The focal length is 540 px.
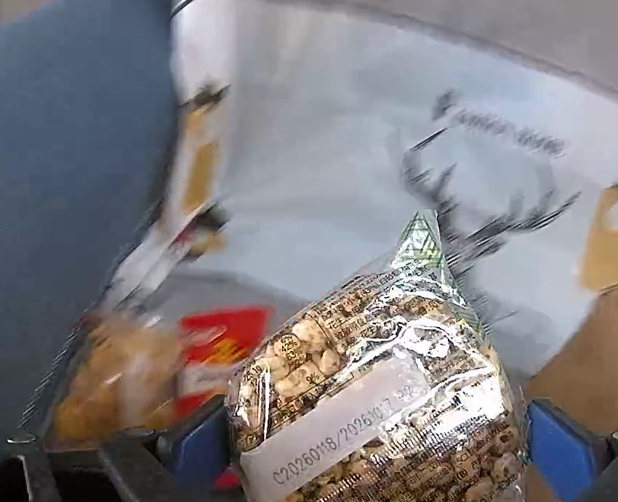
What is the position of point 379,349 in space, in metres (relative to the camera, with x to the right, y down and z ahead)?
(0.017, 0.024, 0.129)

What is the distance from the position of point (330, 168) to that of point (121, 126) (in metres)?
0.214

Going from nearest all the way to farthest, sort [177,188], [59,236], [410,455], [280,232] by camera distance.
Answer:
1. [410,455]
2. [59,236]
3. [177,188]
4. [280,232]

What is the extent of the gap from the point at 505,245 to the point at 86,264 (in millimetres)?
374

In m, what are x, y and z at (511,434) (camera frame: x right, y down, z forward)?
(0.050, 0.046, 0.123)

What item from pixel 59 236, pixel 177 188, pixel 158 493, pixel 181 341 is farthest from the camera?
pixel 177 188

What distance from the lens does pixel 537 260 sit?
495mm

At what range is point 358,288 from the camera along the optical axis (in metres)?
0.141

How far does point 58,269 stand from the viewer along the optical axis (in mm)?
278

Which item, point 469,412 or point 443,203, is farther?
point 443,203

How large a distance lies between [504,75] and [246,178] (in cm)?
26.2

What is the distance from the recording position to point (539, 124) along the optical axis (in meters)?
0.472

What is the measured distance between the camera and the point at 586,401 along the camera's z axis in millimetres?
283

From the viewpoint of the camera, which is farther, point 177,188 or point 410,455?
point 177,188

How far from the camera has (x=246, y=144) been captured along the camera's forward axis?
0.510 meters

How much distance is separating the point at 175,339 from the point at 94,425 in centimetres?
8.3

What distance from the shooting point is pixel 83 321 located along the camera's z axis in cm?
32.1

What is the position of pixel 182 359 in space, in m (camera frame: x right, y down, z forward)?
(-0.085, 0.070, 0.347)

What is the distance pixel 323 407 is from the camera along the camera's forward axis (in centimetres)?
12.5

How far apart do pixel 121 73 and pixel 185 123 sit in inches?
2.60

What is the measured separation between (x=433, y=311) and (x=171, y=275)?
12.68 inches

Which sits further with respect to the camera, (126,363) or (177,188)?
(177,188)

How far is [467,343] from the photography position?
0.424 feet
